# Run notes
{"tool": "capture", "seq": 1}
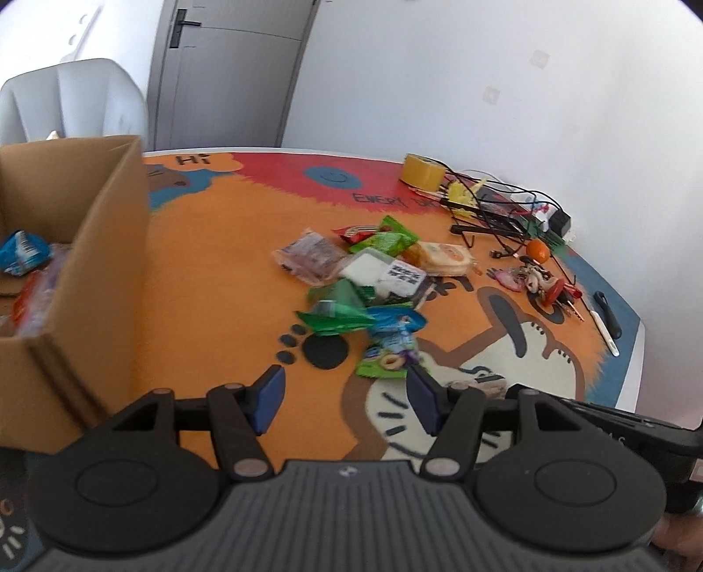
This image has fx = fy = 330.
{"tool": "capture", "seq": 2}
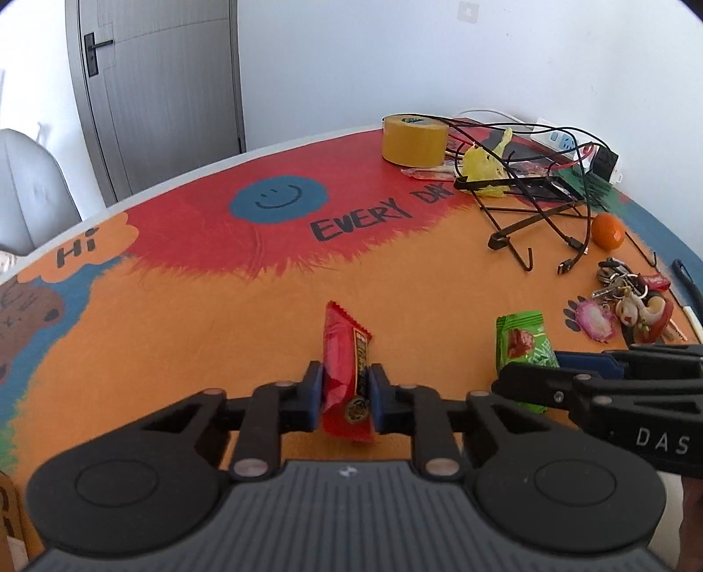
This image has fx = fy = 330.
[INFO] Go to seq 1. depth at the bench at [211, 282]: 25 cm
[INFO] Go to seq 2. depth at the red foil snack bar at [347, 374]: 14 cm
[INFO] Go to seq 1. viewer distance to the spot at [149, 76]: 123 cm
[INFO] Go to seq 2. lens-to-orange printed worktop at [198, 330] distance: 19 cm
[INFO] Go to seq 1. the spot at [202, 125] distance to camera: 161 cm
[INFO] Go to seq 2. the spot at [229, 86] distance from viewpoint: 147 cm
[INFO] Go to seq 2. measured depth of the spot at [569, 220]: 31 cm
